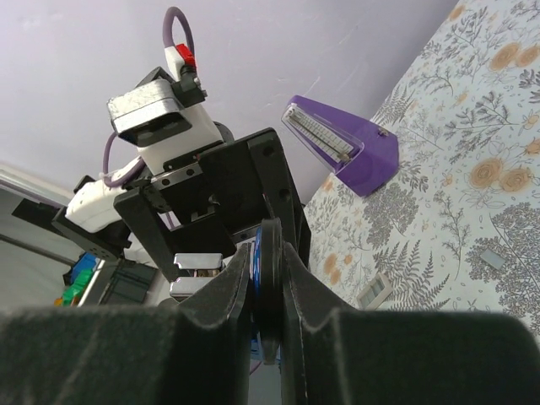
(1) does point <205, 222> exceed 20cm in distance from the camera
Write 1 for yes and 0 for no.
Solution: 1
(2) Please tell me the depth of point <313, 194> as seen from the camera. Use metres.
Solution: 0.874m
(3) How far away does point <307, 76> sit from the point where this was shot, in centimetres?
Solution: 72.1cm
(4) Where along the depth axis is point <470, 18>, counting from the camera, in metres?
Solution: 0.551m
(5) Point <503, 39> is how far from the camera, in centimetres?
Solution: 45.6cm
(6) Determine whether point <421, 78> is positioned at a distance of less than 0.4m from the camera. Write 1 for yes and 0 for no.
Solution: 0
